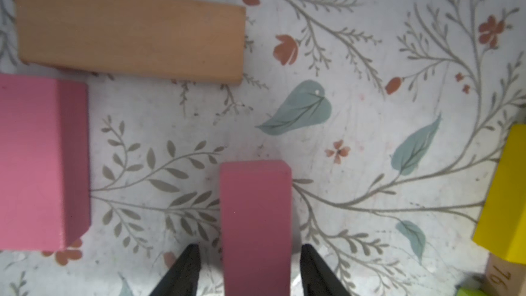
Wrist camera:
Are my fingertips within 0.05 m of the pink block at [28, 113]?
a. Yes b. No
b. No
